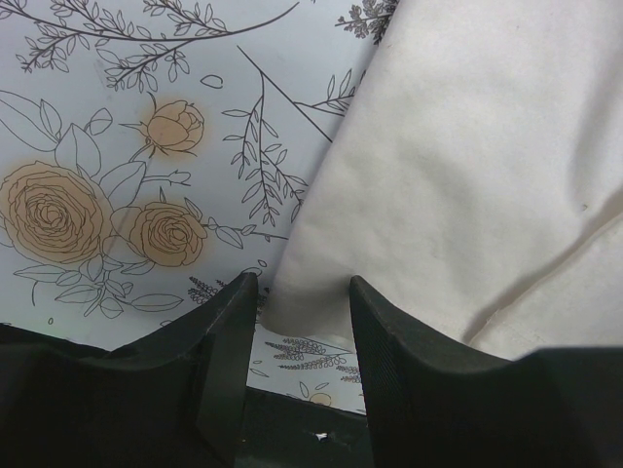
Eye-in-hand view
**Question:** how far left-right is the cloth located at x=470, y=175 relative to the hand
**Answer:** right by 6 centimetres

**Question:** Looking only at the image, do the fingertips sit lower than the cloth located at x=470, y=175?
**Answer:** yes

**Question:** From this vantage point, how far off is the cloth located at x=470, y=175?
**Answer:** 13 centimetres

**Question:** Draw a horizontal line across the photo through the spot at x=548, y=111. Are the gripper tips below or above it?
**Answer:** below

